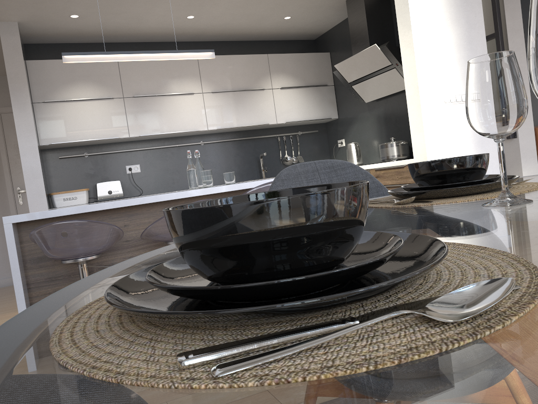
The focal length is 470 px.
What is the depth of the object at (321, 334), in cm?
37.2
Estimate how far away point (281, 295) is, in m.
0.332
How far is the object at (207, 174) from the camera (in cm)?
313.4
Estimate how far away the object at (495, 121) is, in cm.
69.6
